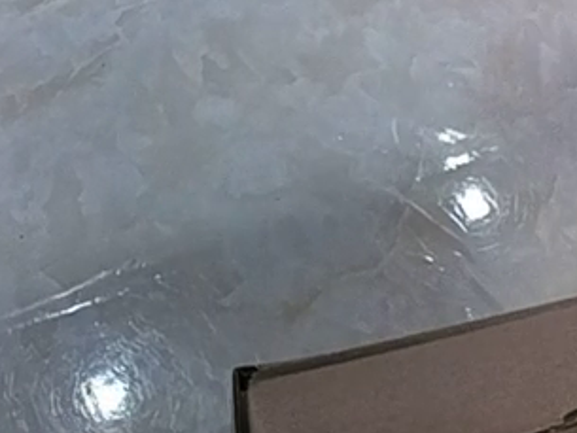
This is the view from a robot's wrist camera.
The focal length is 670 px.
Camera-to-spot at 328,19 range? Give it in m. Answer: Close to 0.284 metres.
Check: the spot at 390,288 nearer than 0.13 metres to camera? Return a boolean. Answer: false
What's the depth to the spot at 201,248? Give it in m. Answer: Around 0.239 metres.
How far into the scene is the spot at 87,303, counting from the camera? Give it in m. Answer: I'd say 0.227 metres.
